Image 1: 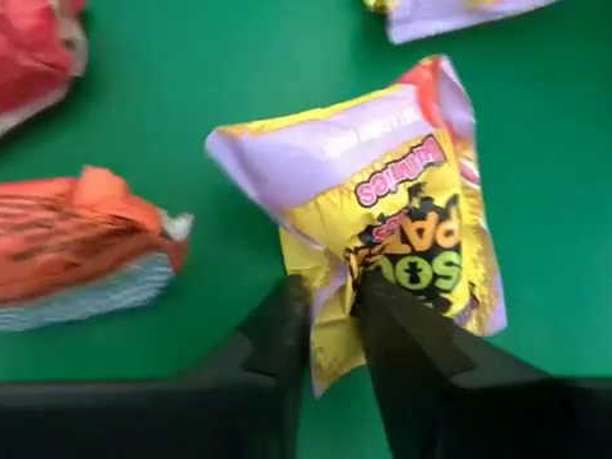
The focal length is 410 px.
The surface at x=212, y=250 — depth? Roughly 10.6 cm.
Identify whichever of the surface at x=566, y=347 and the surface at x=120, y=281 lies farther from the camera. The surface at x=566, y=347.
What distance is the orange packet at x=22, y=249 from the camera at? Roughly 7.3 cm.
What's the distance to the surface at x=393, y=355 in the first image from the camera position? Roughly 8.2 cm.
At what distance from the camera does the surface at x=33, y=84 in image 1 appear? Roughly 9.2 cm.
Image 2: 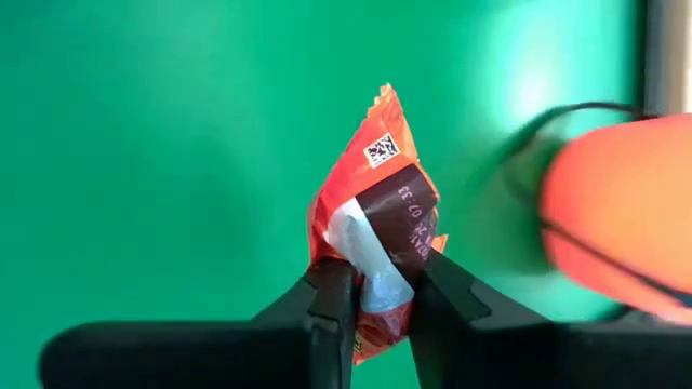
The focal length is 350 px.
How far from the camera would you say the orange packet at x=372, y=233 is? Roughly 7.8 cm.
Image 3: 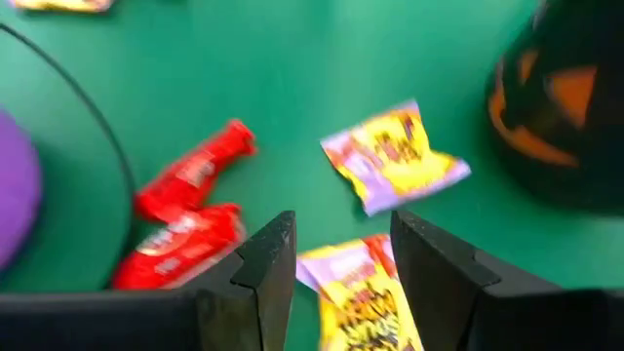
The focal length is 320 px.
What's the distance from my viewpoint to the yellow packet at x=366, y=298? Roughly 18.0 cm.
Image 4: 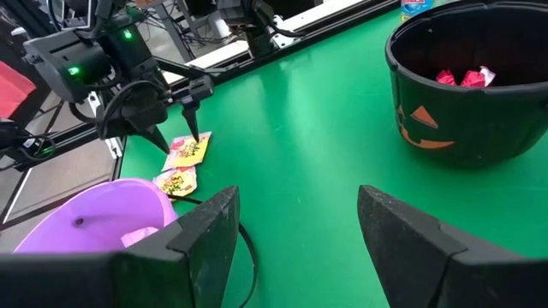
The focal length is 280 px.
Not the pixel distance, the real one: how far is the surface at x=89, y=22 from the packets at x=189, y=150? Roughly 24.0 cm.
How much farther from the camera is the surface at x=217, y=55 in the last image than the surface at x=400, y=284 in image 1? 61.8 cm.
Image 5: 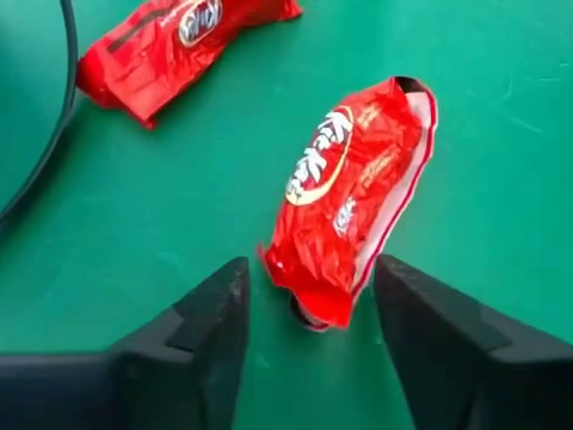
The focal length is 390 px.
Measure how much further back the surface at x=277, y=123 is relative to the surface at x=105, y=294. Roughly 2.0 cm.
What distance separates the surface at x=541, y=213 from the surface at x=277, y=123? Roughly 9.1 cm.
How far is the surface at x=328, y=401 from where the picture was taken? Roughly 10.7 cm.
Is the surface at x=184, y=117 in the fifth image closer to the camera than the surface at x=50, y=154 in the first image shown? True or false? False.
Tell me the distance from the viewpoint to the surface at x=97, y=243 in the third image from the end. Roughly 19.5 cm.
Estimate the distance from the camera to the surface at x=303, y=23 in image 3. Roughly 28.2 cm.
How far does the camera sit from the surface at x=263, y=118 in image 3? Roughly 24.1 cm.
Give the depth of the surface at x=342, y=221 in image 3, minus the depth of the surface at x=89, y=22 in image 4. -10.4 cm.
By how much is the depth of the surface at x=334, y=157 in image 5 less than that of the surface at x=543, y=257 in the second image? 21.2 cm.
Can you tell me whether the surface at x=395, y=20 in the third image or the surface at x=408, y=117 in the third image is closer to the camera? The surface at x=408, y=117 in the third image.
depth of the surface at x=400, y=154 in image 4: Roughly 37.2 cm.
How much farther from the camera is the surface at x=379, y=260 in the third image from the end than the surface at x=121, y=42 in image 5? 7.3 cm.
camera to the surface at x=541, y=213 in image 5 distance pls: Roughly 12.7 cm.
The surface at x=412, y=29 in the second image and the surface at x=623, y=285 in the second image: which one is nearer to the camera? The surface at x=412, y=29 in the second image.
